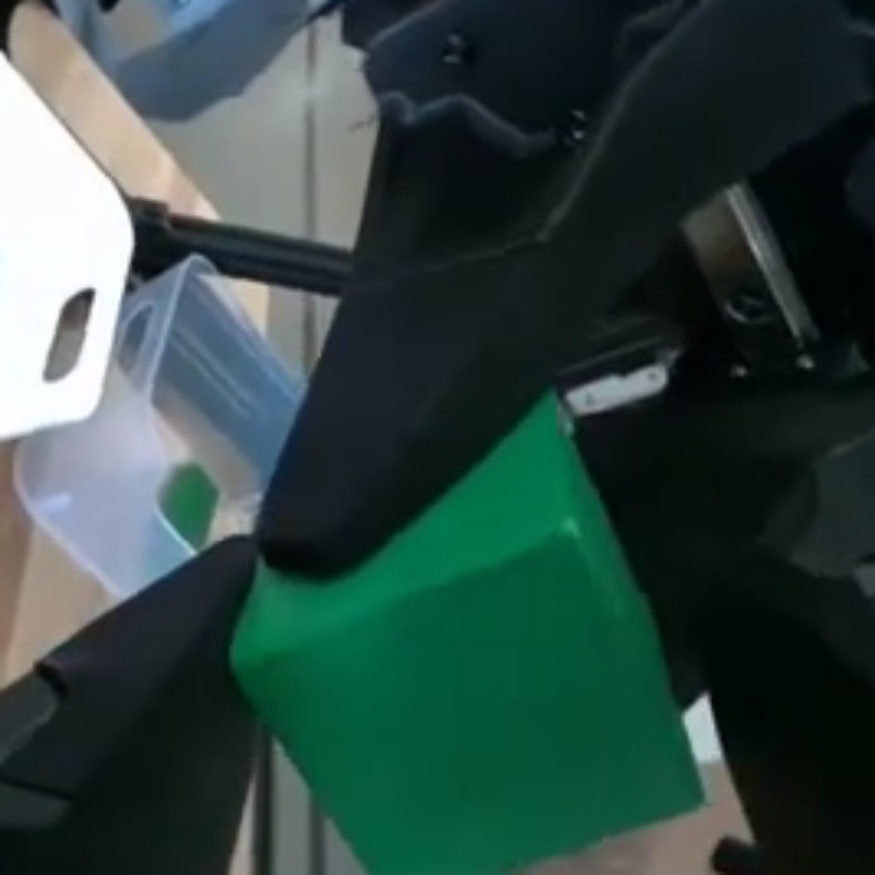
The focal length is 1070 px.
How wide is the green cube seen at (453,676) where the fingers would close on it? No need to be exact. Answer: roughly 33 mm
